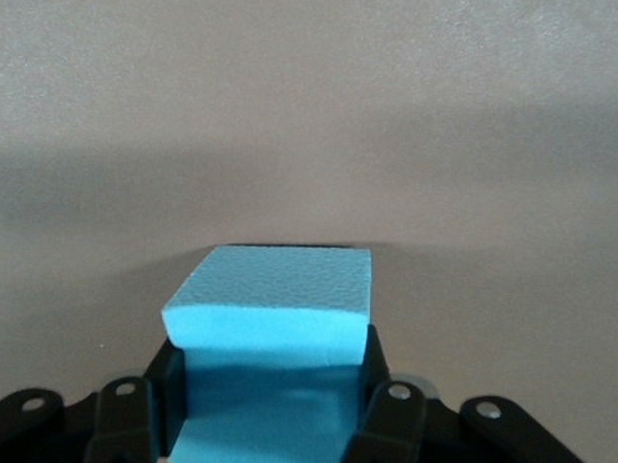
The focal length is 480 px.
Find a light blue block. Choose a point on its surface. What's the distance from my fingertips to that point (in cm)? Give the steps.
Where the fingertips would meet: at (275, 363), depth ≈ 16.4 cm
Light blue block: at (267, 321), depth ≈ 12.9 cm
Ahead = object depth − fingertip depth = 12.9 − 16.4 = -3.5 cm
Right of the fingertips ≈ 0.0 cm
Down from the fingertips ≈ -2.4 cm
Straight-line distance = √(ahead² + right² + down²) = √((-3.5)² + 0.0² + (-2.4)²) = 4.2 cm
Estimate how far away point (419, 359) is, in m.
0.203
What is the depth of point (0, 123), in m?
0.184
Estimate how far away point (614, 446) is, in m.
0.212
